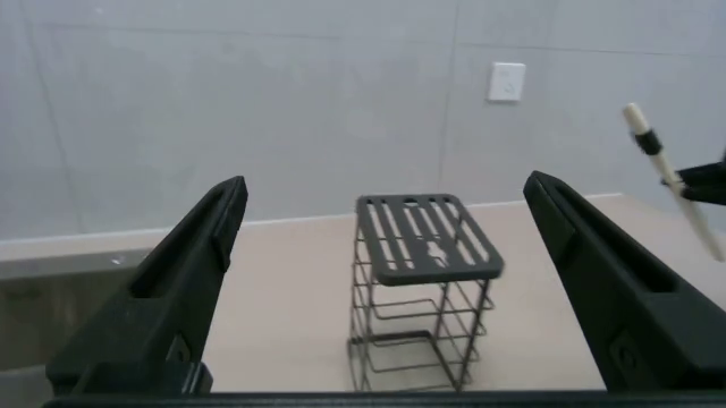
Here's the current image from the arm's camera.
Operator: For the spot at <303, 313> and the spot at <644, 52>, whose distance to the camera is larger?
Robot: It would be the spot at <644, 52>.
Operator: Let me know the depth of the spot at <694, 337>.
Robot: Depth: 0.068 m.
Operator: How far off is the spot at <686, 27> from whoever took this picture?
Robot: About 0.906 m from the camera.
